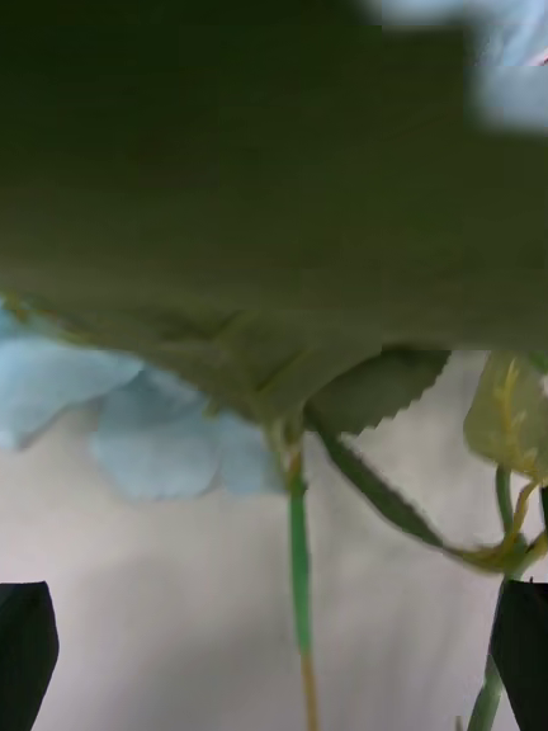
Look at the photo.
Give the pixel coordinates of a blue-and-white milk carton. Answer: This image doesn't seem to have a blue-and-white milk carton in it.
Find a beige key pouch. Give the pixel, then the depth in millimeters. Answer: There isn't a beige key pouch in this view.
is there a blue flower here Answer: Yes
